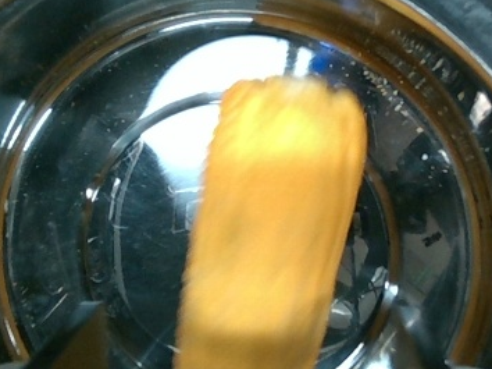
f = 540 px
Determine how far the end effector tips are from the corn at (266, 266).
~2.0 cm

